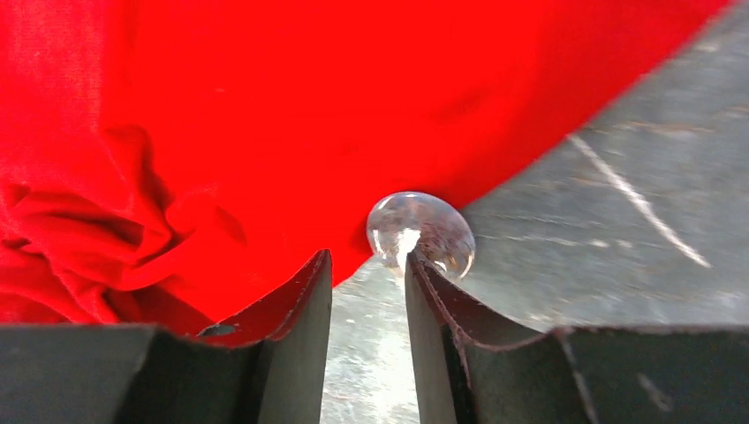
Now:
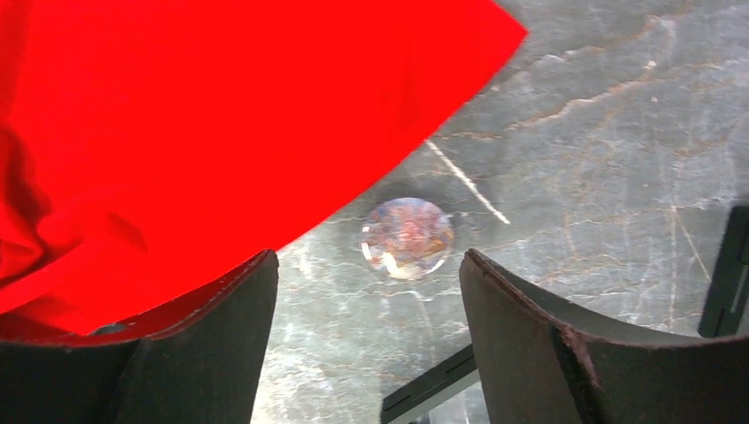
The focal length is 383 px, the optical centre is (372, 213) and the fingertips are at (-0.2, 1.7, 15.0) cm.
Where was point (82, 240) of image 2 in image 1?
[196, 230]
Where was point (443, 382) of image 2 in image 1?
out of view
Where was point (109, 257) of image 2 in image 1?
[218, 248]
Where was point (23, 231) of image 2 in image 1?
[156, 216]
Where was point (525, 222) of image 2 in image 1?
[737, 267]
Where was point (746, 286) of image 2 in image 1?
out of view
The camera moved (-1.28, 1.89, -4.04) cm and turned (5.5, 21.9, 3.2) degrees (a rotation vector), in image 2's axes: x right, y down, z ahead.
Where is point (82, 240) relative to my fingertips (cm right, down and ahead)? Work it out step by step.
In image 1: (196, 230)
Lens distortion: small
With the camera's turn undone = (196, 230) rotated by (-5.5, -21.9, -3.2) degrees = (-34, 297)
Disparity in x = -34 - 82 = -116 px
Pixels from centre = -34 - 372 = -406 px
Depth = (focal length * move right - pixels from centre * move ahead) / disparity = (383 * (-1.28) - (-406) * (-4.04)) / (-116) = (-490.24 - 1640.24) / (-116) = -2130.48 / (-116) = 18.4 cm
Right of the camera ≈ -14.1 cm
Down from the camera ≈ 1.3 cm
From the fingertips = (right, down, depth) - fingertips = (-14.1, 1.3, 18.4) - (-0.2, 1.7, 15.0) = (-13.9, -0.4, 3.4) cm
Between the fingers? no
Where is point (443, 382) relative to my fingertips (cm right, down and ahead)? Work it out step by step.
In image 1: out of view, so can't triangulate
Estimated depth ≈ 20.0 cm
Right of the camera = (x - centre x) * depth / focal length = (443 - 372) * 20.0 / 383 = 3.7 cm
Down from the camera = (y - centre y) * depth / focal length = (382 - 213) * 20.0 / 383 = 8.8 cm
From the fingertips = (right, down, depth) - fingertips = (3.7, 8.8, 20.0) - (-0.2, 1.7, 15.0) = (3.9, 7.1, 5.0) cm
Between the fingers? no
